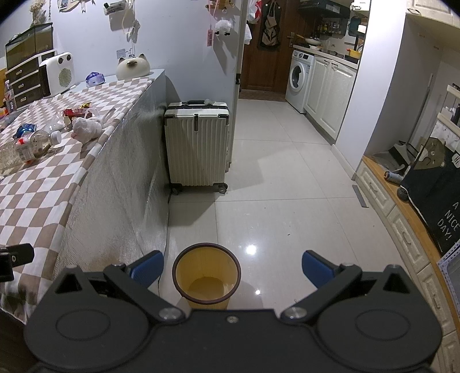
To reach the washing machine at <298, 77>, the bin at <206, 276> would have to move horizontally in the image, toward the right.
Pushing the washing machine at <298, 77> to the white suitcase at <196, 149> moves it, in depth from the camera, closer
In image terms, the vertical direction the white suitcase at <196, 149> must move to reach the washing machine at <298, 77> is up.
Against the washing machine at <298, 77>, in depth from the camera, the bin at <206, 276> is closer.
